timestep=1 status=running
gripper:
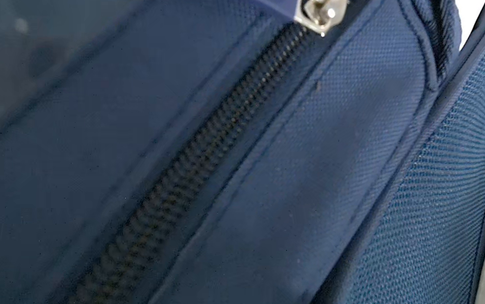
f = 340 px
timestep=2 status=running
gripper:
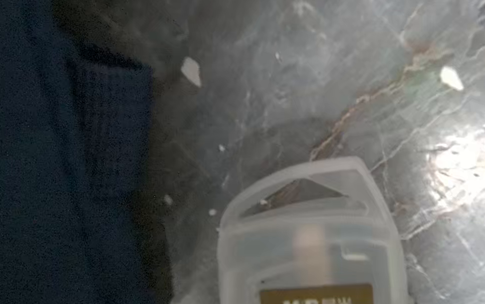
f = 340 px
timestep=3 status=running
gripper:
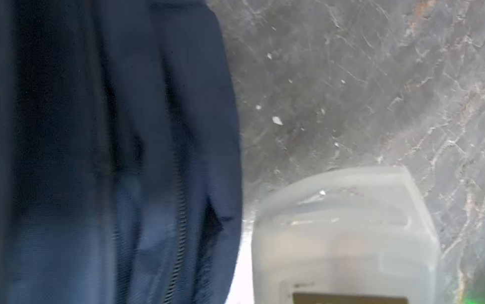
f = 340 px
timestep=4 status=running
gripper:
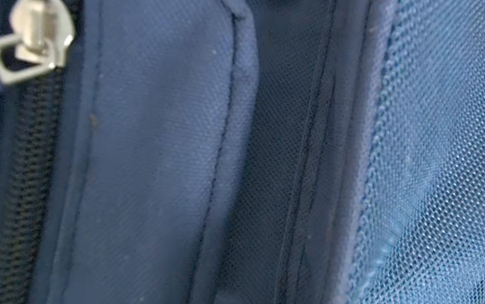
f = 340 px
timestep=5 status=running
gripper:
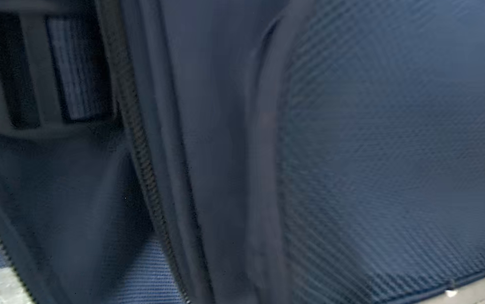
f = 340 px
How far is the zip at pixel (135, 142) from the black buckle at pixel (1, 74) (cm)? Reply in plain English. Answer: The direct distance between the zip at pixel (135, 142) and the black buckle at pixel (1, 74) works out to 4.3cm.
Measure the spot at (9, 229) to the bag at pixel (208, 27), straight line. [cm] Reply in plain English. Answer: distance from the spot at (9, 229) to the bag at pixel (208, 27) is roughly 9.2cm
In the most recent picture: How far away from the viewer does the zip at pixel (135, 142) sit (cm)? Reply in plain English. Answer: The zip at pixel (135, 142) has a depth from the camera of 9.3cm.
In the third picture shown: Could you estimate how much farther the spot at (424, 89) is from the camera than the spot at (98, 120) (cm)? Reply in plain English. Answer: Depth-wise, the spot at (424, 89) exceeds the spot at (98, 120) by 8.4cm.
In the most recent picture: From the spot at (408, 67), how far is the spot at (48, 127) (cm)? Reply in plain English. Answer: The distance separating the spot at (408, 67) and the spot at (48, 127) is roughly 10.6cm.
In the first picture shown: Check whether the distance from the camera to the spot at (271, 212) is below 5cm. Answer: no
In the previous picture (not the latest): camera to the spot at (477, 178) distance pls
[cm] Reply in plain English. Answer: The z-distance from the camera to the spot at (477, 178) is 10.3cm.
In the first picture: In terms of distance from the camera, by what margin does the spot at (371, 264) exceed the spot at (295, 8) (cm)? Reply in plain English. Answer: Seen from the camera, the spot at (371, 264) lies further off than the spot at (295, 8) by about 2.8cm.
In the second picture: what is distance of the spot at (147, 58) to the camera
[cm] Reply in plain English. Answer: The camera is separated from the spot at (147, 58) by 8.8cm.
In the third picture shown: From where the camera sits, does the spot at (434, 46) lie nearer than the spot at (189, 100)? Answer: no
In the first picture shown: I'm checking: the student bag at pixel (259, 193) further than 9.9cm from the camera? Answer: no
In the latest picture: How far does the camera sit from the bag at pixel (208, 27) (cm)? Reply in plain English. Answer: The camera is separated from the bag at pixel (208, 27) by 8.4cm.
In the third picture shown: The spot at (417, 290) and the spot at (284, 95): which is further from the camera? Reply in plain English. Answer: Of the spot at (417, 290) and the spot at (284, 95), the more remote from the camera is the spot at (284, 95).
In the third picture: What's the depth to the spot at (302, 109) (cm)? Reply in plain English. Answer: Looking through the camera, the spot at (302, 109) is about 22.1cm away.
